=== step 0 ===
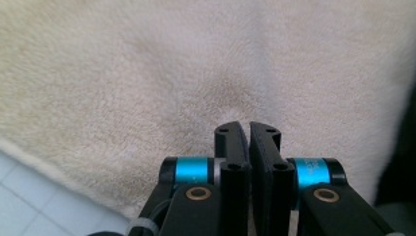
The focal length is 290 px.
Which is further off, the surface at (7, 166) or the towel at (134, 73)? the towel at (134, 73)
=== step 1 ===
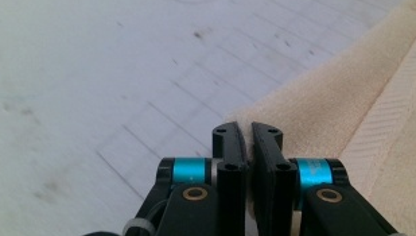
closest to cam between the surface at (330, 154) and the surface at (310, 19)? the surface at (330, 154)
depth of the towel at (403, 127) 140 millimetres
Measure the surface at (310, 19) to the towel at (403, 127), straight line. 96 millimetres
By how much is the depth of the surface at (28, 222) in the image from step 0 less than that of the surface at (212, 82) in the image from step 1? 56 millimetres
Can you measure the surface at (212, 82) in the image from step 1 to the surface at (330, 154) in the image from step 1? 77 millimetres
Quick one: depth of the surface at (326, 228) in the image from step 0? 60 millimetres
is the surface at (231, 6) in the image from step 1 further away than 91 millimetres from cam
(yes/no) yes
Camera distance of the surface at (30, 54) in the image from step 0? 162 millimetres
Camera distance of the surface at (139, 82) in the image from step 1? 178 millimetres
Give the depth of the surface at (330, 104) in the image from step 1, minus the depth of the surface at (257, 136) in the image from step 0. 56 millimetres
